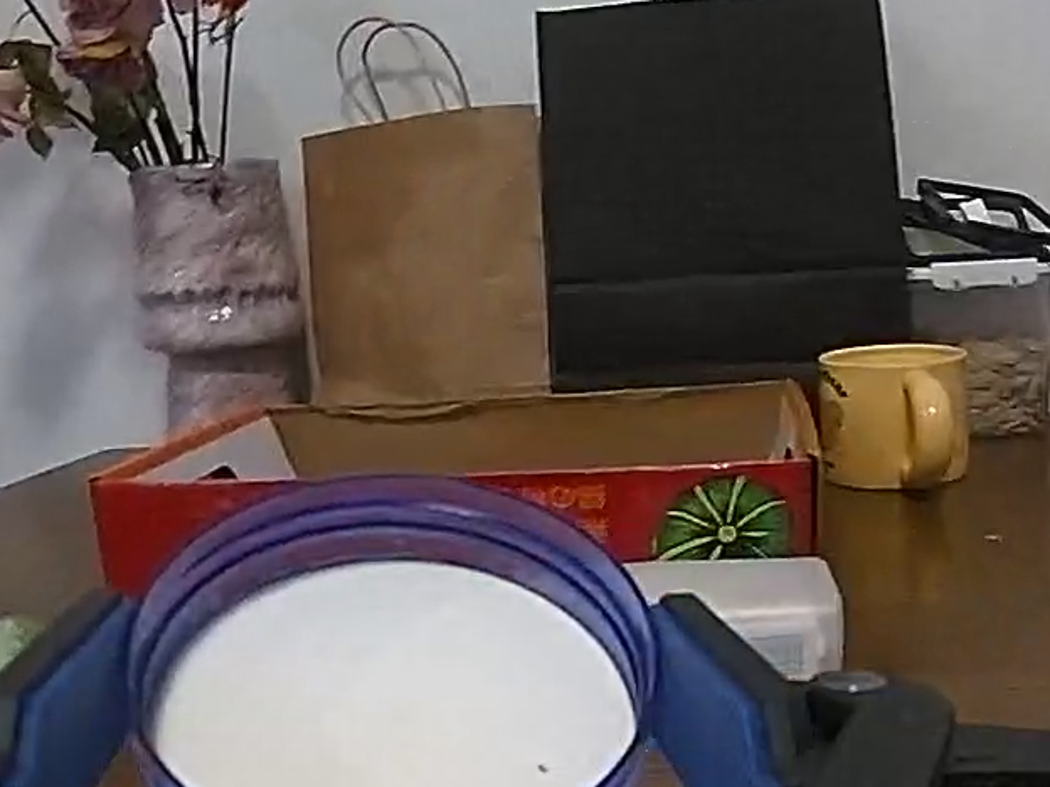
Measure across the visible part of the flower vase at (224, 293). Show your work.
Actual size: about 12.7 cm
Edges: (139, 299), (299, 288)
Size in the image = sqrt((299 - 139)^2 + (299 - 288)^2) = 160 px
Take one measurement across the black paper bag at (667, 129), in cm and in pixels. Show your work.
Actual size: about 25.1 cm
Edges: (541, 137), (892, 116)
Size in the image = sqrt((892 - 541)^2 + (137 - 116)^2) = 352 px
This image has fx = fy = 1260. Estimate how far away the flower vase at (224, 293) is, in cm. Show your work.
Distance from the camera = focal length * actual size / size in the image = 1260 * 12.7 / 160 = 100.0 cm
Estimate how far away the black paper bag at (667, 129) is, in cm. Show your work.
Distance from the camera = focal length * actual size / size in the image = 1260 * 25.1 / 352 = 89.8 cm
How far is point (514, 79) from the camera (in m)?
0.999
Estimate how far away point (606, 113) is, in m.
0.875
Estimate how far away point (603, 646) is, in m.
0.133
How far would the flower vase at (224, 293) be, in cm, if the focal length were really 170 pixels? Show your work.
Distance from the camera = focal length * actual size / size in the image = 170 * 12.7 / 160 = 13.5 cm
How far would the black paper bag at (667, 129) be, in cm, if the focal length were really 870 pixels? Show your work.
Distance from the camera = focal length * actual size / size in the image = 870 * 25.1 / 352 = 62.0 cm
